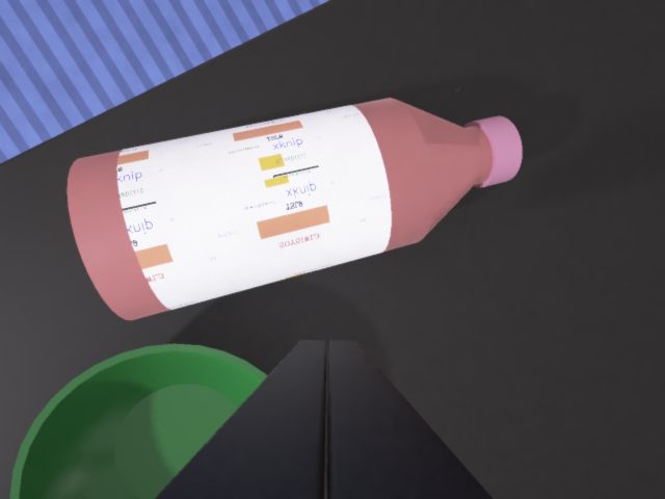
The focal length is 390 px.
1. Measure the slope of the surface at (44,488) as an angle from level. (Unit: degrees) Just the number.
58
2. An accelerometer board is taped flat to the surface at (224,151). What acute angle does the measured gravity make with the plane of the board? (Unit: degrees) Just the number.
54
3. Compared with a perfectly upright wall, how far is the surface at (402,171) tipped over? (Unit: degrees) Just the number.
85
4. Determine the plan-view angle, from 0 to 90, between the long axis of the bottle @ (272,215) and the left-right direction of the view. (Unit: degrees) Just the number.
14
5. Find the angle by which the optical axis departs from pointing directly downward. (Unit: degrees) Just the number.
11
